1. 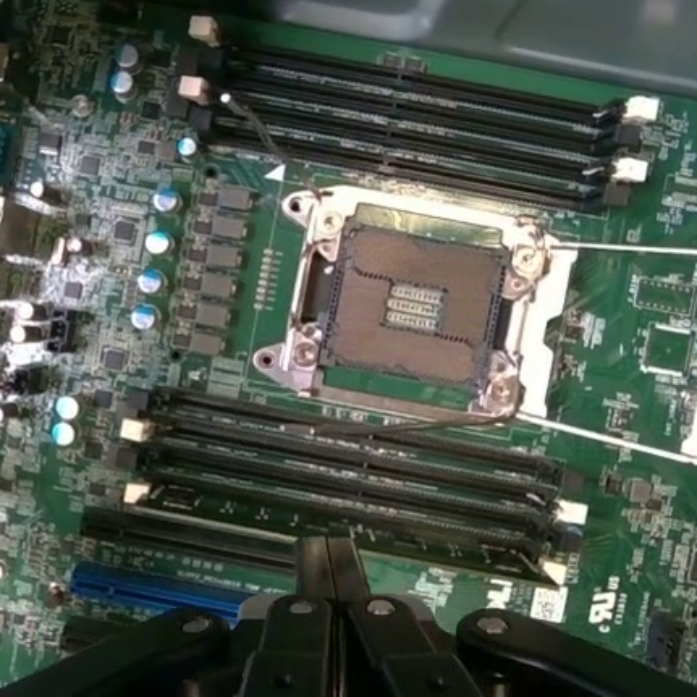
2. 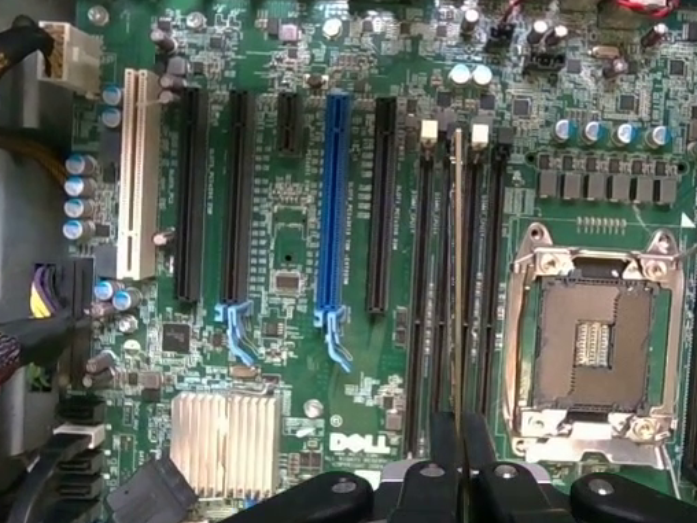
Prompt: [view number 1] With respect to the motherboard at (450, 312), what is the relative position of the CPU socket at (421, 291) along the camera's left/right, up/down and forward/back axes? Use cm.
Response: 1.0 cm to the left, 0.7 cm up, 0.1 cm forward

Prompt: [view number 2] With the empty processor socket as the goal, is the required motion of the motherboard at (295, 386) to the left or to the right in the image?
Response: Right

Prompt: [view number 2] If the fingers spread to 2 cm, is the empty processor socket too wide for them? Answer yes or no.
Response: Yes

